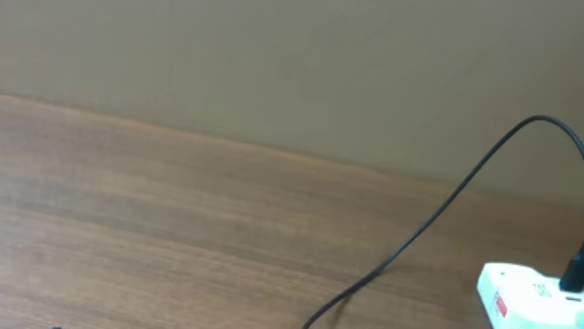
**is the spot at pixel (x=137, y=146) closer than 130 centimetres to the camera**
Yes.

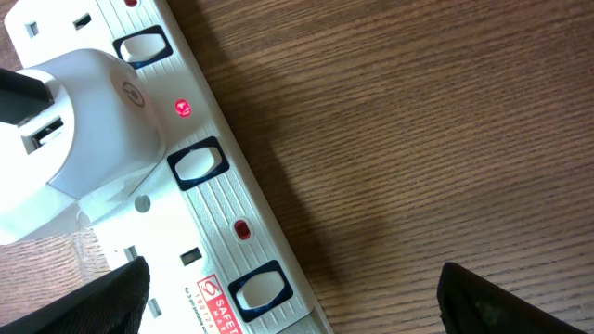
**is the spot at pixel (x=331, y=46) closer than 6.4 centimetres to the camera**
No.

